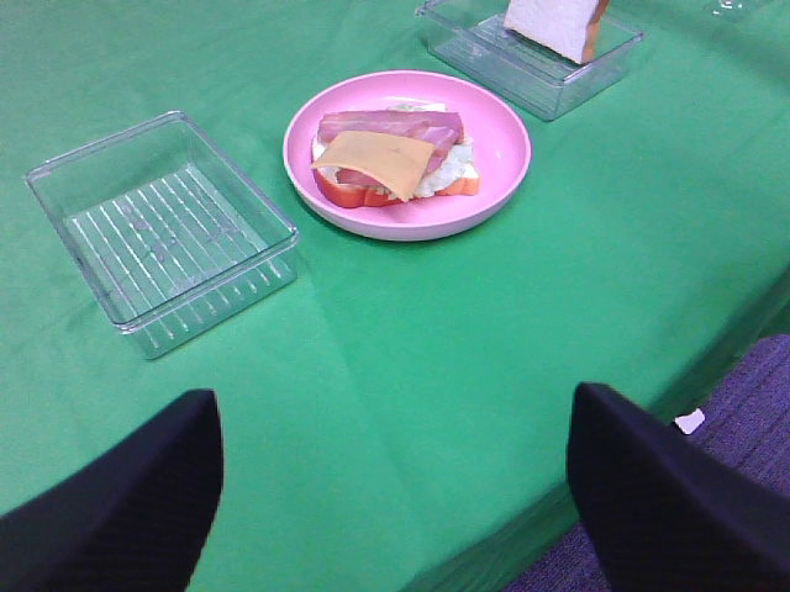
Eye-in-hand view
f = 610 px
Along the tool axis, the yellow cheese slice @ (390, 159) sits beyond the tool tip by 0.379 m.
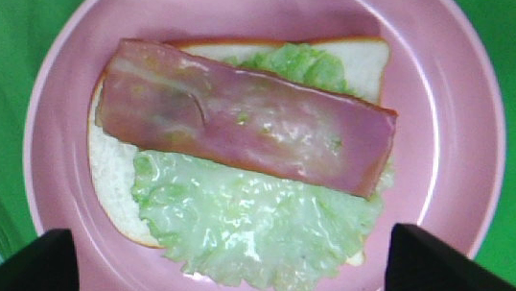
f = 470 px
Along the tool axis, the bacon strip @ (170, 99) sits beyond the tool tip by 0.090 m.
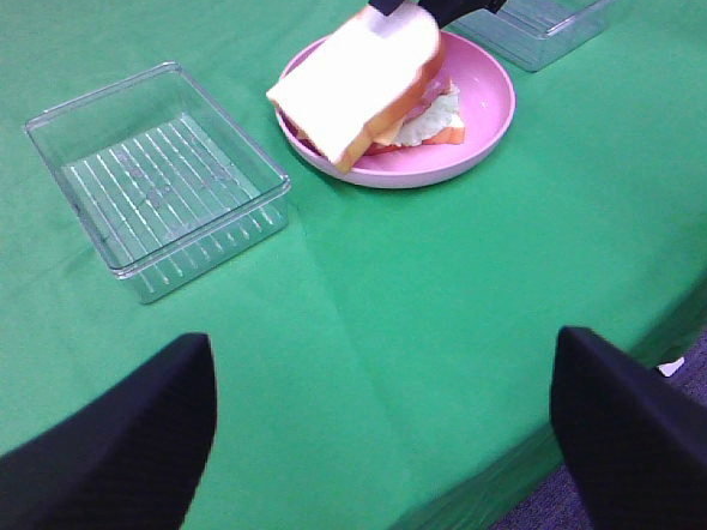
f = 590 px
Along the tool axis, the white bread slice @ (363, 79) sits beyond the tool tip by 0.365 m.
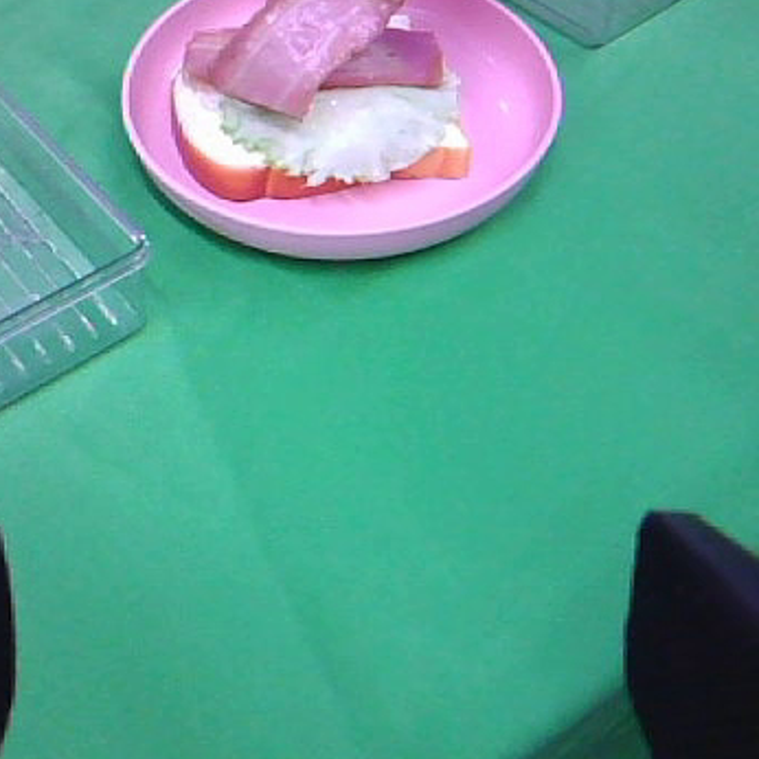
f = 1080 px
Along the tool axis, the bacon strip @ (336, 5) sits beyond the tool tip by 0.394 m.
